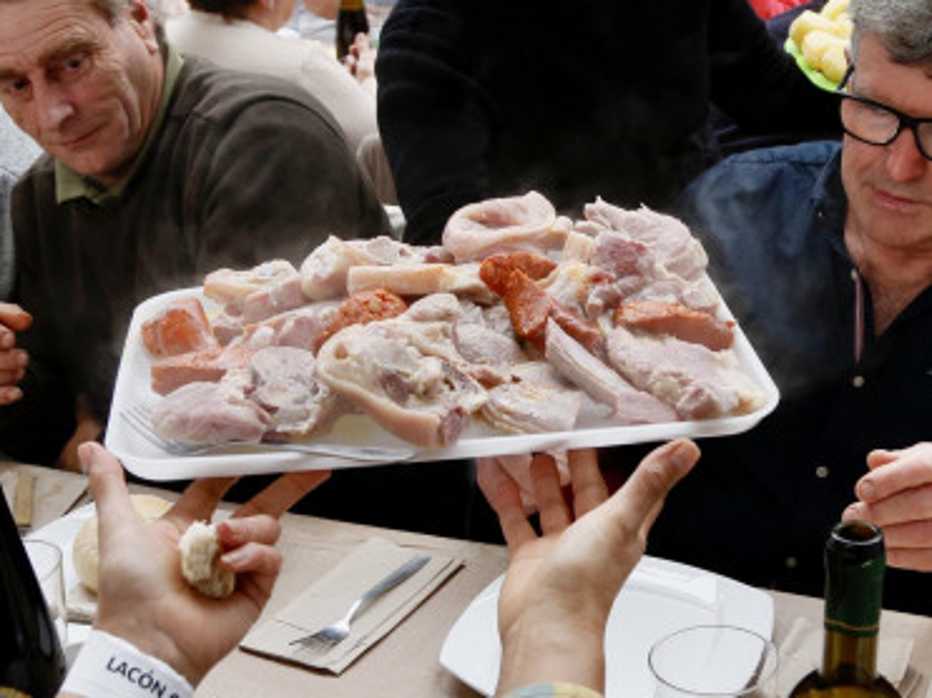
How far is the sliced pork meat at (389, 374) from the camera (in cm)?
141.9
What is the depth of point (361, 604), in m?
1.602
